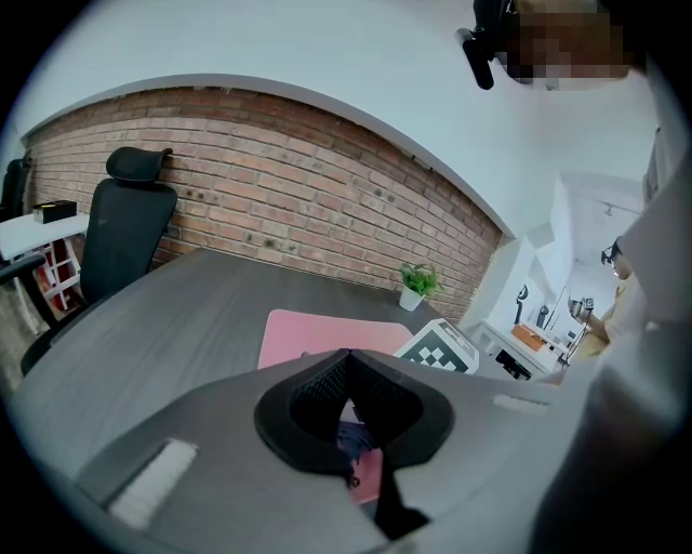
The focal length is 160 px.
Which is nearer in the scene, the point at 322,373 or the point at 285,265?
the point at 322,373

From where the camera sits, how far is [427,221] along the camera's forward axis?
0.81 metres

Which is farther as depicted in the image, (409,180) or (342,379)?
(409,180)

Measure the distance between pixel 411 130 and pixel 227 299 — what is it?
846 millimetres

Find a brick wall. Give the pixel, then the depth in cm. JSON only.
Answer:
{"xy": [271, 196], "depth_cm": 59.0}

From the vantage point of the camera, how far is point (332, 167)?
1.991 ft

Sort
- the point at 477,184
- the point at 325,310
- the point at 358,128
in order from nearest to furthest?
the point at 325,310, the point at 358,128, the point at 477,184

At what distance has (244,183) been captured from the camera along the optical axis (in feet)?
1.78

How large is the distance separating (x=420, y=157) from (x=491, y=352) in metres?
1.88

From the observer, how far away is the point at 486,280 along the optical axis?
1105 millimetres

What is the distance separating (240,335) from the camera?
0.923ft

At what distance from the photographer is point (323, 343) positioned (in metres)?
0.35

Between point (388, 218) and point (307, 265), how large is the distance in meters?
0.44

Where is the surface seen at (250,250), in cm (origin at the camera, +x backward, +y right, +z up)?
(-63.7, -41.8, 9.5)

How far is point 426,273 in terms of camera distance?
923 millimetres

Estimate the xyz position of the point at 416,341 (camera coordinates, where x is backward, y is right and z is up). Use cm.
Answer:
(-14.9, 6.9, -6.9)

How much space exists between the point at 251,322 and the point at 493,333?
1398 millimetres

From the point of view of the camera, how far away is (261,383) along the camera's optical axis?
0.06 meters
